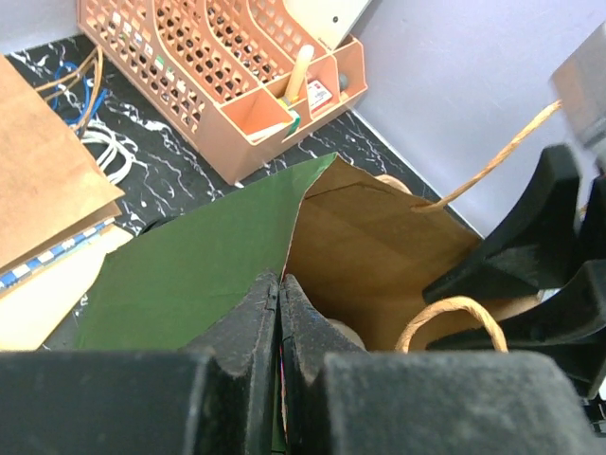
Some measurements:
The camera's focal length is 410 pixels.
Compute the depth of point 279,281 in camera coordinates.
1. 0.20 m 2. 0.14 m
2.
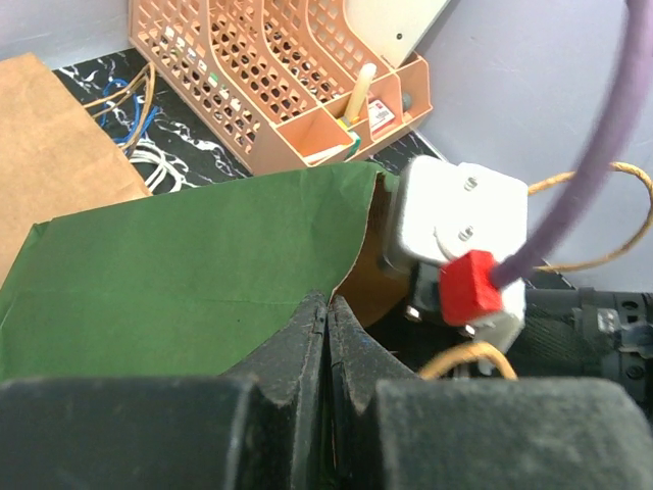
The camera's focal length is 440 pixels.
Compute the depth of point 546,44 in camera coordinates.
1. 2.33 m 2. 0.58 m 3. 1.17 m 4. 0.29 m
2.
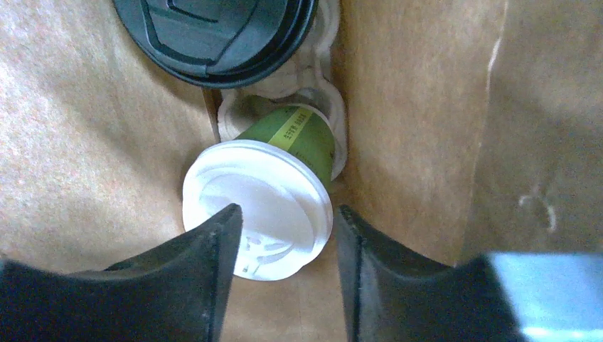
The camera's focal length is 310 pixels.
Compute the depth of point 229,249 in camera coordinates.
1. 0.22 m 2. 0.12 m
2.
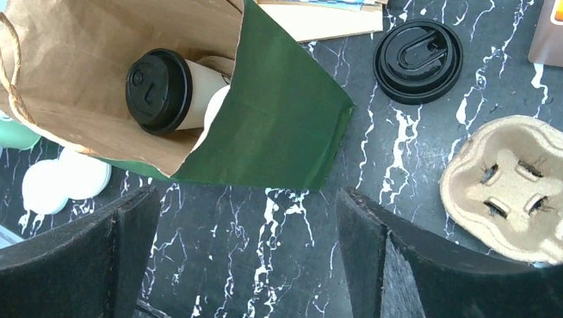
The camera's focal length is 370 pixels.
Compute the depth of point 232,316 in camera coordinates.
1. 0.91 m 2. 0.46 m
2.
